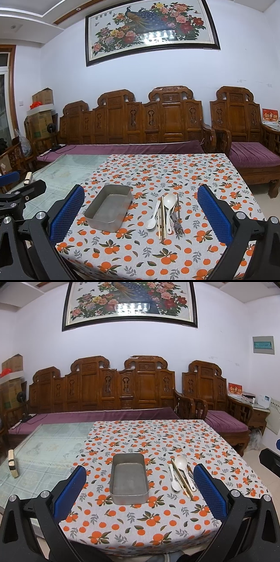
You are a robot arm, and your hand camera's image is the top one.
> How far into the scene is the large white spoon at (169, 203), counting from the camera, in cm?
46.0 cm
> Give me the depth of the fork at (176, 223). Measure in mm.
364 mm
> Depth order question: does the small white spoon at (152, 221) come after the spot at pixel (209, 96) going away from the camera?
No
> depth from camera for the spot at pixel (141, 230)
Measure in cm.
37.2 cm
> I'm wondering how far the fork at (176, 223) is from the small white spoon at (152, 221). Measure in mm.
84 mm
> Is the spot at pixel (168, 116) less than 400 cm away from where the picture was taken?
Yes
